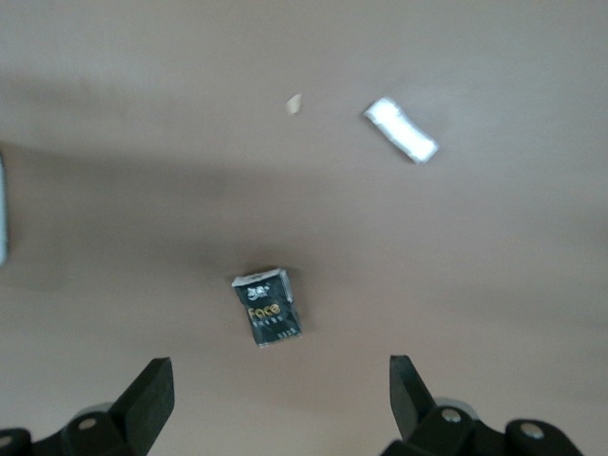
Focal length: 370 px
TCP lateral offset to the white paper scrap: 10 cm right
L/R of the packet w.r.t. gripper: left
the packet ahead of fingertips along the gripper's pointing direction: 19 cm
